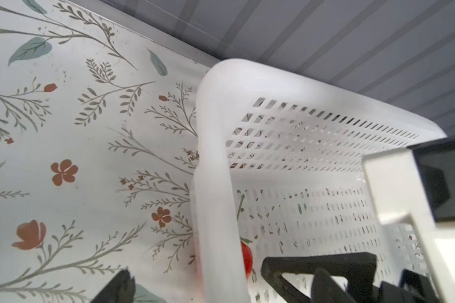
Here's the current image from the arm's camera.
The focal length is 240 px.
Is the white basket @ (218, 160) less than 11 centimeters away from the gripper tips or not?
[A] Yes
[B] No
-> [A]
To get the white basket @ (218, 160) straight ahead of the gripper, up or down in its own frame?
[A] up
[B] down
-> [A]
